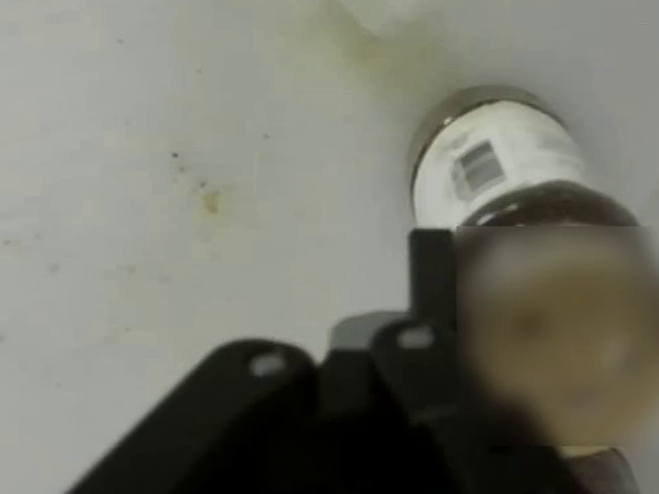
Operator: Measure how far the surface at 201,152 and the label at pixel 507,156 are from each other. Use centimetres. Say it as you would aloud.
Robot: Ten centimetres
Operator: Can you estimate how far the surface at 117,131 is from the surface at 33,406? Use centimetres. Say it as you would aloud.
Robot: Nine centimetres
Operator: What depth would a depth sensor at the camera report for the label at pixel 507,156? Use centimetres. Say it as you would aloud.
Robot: Nineteen centimetres
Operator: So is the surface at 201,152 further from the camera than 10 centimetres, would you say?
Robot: Yes
